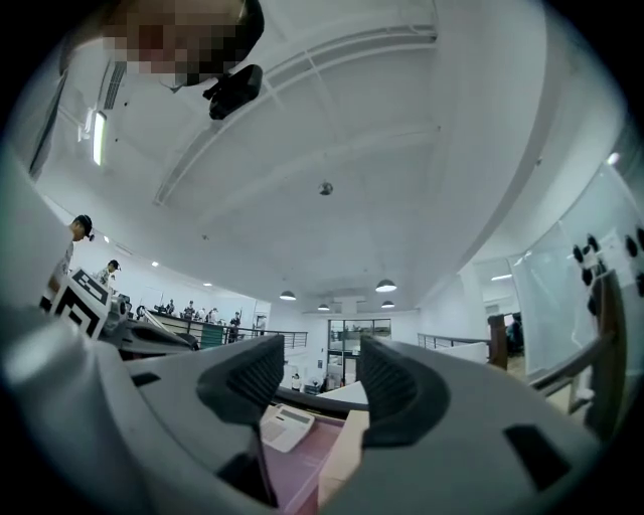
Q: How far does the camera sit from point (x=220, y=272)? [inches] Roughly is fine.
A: I'd say 170 inches.
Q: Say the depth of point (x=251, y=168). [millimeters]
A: The depth is 2334 millimeters.
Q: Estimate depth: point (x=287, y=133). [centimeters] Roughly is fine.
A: The camera is 181 centimeters from point (x=287, y=133).
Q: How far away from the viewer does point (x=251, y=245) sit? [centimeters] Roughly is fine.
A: Depth: 463 centimeters.
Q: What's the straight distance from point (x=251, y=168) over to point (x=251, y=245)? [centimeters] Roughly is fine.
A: Close to 279 centimeters.
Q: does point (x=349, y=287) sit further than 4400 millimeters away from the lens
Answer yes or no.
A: yes
